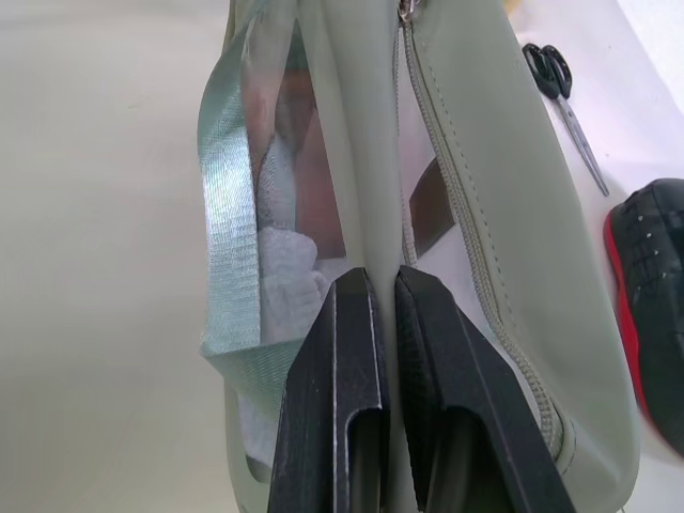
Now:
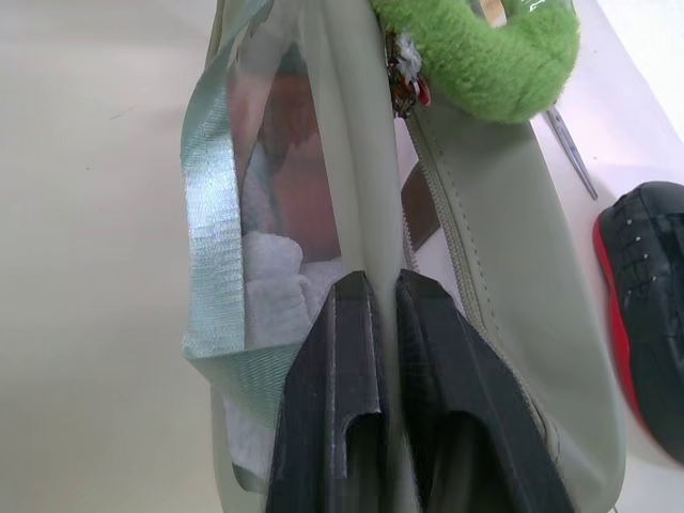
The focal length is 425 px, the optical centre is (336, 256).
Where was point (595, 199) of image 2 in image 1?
[607, 195]
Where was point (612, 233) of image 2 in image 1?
[623, 230]
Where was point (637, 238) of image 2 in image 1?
[648, 235]
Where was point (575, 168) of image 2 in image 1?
[587, 164]
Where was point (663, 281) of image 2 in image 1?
[673, 278]
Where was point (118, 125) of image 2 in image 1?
[134, 116]
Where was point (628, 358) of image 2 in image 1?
[637, 354]
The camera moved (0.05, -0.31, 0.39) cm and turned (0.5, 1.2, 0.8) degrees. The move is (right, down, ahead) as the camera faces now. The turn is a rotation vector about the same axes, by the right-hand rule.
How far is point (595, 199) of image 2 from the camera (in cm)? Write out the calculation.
Same point in image 1: (607, 195)
Lens distortion: small
Corrected for the turn = (607, 195) rotated by (-0.5, -1.2, -0.8) degrees = (593, 196)
Disparity in y = 196 - 199 = -3 px, too small to triangulate
Estimated depth ≈ 40.0 cm
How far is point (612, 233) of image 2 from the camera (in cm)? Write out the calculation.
Same point in image 1: (623, 230)
Lens distortion: small
Corrected for the turn = (623, 230) rotated by (-0.5, -1.2, -0.8) degrees = (610, 230)
Disparity in y = 230 - 233 = -3 px, too small to triangulate
Estimated depth ≈ 34.2 cm
